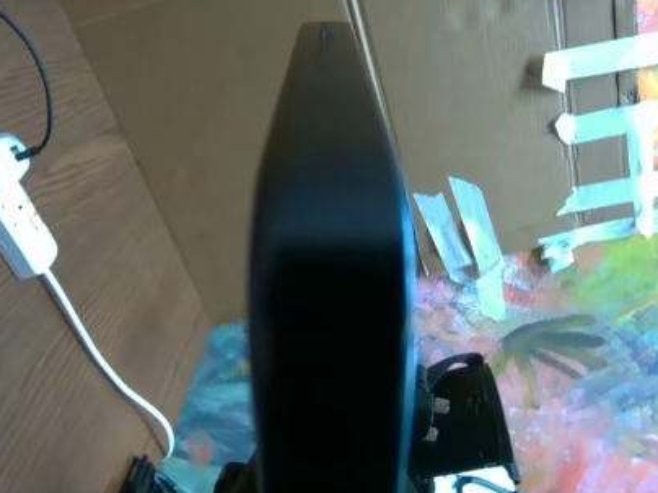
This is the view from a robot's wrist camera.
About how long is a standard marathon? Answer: About 42.2 kilometres
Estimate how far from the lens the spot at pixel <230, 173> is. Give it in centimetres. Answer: 95.9 cm
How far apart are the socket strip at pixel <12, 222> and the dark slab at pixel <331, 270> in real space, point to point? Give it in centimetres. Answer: 61.6 cm
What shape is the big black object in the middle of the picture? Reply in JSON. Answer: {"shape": "long and upright, narrowing towards the top"}
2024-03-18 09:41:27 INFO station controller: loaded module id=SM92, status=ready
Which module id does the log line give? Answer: The module id is SM92.
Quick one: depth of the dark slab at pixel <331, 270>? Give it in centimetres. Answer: 4.7 cm
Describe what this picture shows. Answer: A long black object fills the middle of the view, with a white power strip on a wood-grain surface to the left, and brown cardboard, strips of pale tape and a colourful painted surface behind and to the right.
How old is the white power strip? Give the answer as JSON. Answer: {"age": null, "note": "can't tell from the photo"}
